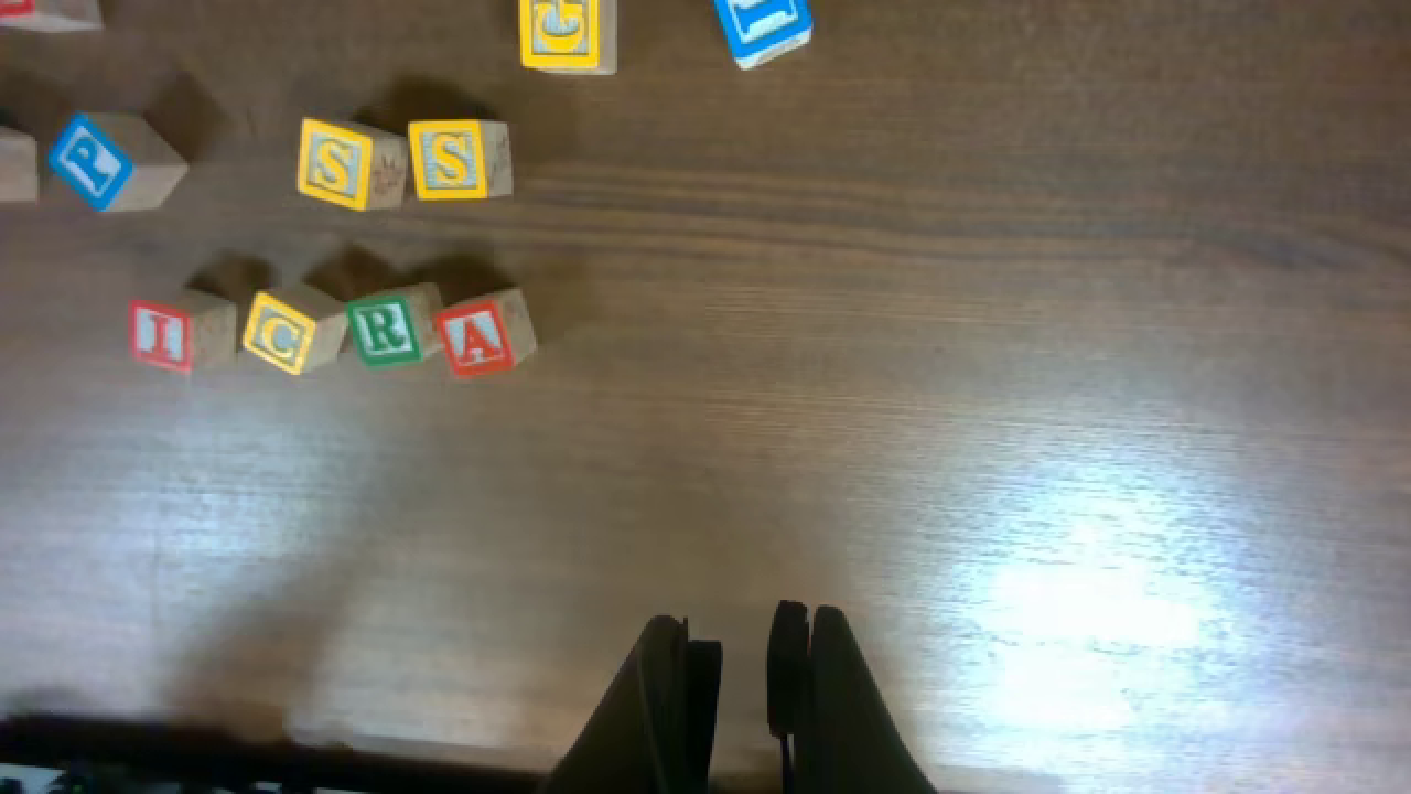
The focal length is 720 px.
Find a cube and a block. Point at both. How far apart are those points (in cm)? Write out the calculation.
Cube: pixel (356, 157), depth ≈ 29.2 cm
Block: pixel (115, 162), depth ≈ 30.5 cm
Offset across the image ≈ 11.0 cm
Depth offset = 30.5 − 29.2 = 1.3 cm
Total distance = √(offset across the image² + depth offset²) = √(11.0² + 1.3²) = 11.1 cm
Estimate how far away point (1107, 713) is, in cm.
37.0
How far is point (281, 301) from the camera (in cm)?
31.9
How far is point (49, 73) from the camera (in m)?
0.328
